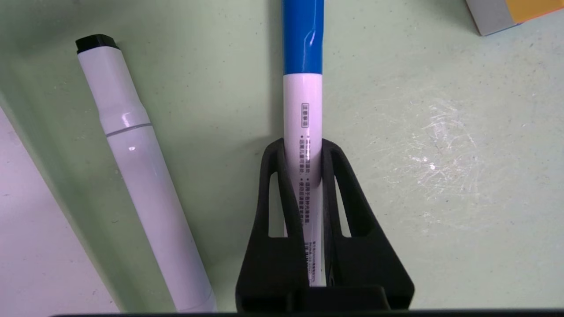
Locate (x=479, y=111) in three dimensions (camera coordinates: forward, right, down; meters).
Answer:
(0.124, 0.088, -0.020)

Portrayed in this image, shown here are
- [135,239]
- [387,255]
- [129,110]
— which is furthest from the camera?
[135,239]

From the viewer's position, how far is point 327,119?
0.123m

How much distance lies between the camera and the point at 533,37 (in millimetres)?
118

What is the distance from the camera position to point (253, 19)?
4.52 inches

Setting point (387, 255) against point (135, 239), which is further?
point (135, 239)

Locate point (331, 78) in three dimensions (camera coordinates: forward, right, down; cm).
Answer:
(12.0, 2.2, -3.3)

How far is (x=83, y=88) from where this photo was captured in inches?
4.66

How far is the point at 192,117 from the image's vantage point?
0.400ft

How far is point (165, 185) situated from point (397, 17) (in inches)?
4.66

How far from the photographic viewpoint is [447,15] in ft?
0.381

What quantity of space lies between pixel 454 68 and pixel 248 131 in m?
0.092

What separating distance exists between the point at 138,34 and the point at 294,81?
0.068 m

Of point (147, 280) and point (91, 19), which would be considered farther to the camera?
point (147, 280)

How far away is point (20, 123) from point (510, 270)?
0.780 feet

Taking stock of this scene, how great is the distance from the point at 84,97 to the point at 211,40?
5.9cm

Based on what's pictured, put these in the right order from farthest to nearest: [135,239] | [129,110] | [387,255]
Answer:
[135,239] → [129,110] → [387,255]

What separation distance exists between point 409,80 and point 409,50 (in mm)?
12

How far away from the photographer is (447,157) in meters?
0.128

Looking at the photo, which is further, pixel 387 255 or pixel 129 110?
pixel 129 110

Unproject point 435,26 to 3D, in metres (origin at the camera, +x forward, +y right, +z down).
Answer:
(0.117, 0.065, -0.054)

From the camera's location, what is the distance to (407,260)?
13.7 cm

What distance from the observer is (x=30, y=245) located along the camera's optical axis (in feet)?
0.433
